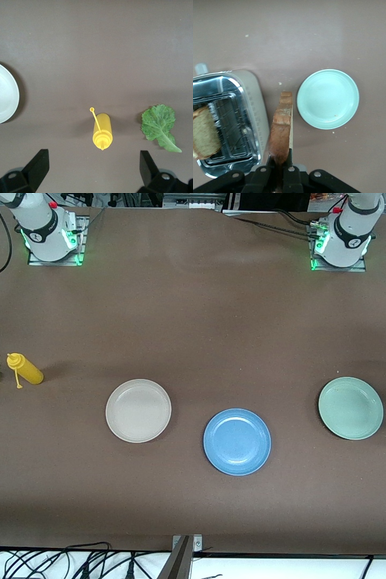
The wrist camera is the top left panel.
**how far left-right is the yellow squeeze bottle seen at (102, 132) relative to the hand**
Right 0.4 centimeters.

**How far must I translate sideways so my jaws align with the ruffled lettuce leaf seen at (159, 125)?**
Right 18.4 centimeters.

**What advance is still needed to bring the fingertips level with the ruffled lettuce leaf seen at (159, 125)?**
31.9 centimeters.

